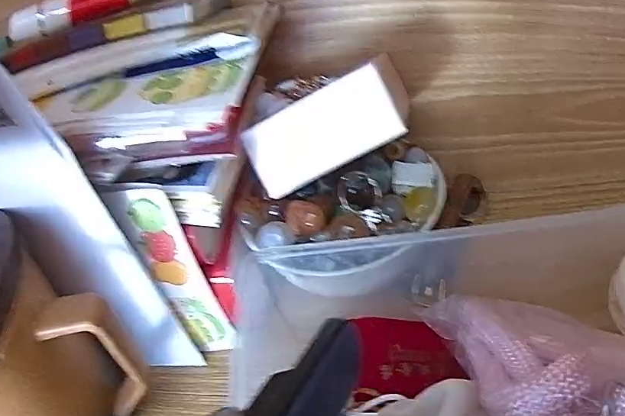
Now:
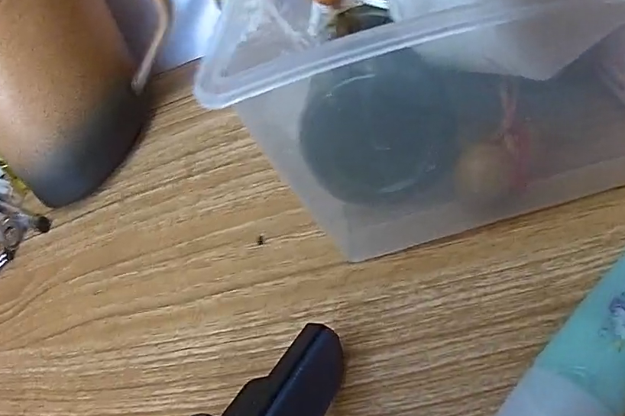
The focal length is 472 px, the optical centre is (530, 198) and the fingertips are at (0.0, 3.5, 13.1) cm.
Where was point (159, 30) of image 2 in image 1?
[135, 388]
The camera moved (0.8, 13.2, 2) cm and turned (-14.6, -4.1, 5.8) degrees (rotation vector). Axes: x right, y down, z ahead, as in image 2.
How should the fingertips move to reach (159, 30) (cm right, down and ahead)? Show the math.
Same point in image 1: (135, 388)
Lens distortion: too large to triangulate
Depth ≈ 14.6 cm
Right of the camera ≈ -16.0 cm
Down from the camera ≈ -7.2 cm
From the fingertips = (right, down, depth) − fingertips = (-16.0, -7.2, 14.6) − (0.0, 3.5, 13.1) = (-16.0, -10.7, 1.5) cm
Between the fingers? no
